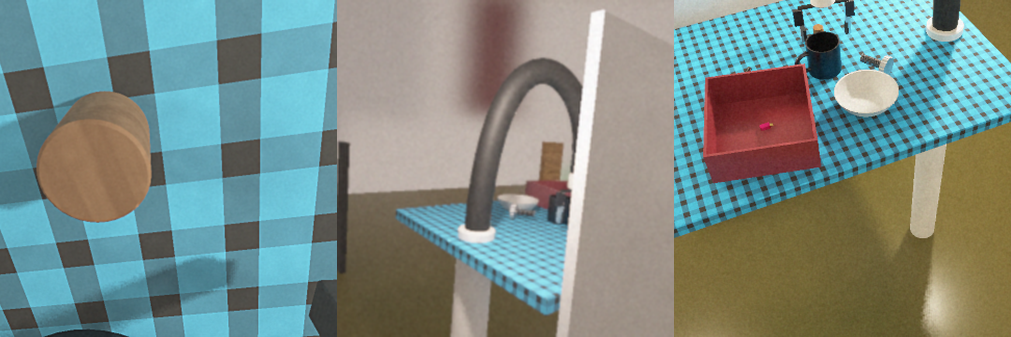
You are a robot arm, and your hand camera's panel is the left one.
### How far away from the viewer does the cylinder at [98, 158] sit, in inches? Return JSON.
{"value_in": 2.8}

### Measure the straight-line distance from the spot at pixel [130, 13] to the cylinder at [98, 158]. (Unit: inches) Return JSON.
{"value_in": 1.6}

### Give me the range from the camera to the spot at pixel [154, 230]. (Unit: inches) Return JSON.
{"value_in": 4.6}

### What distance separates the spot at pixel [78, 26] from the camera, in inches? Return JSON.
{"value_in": 3.4}

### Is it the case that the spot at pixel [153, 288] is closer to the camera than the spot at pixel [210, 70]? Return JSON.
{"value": false}

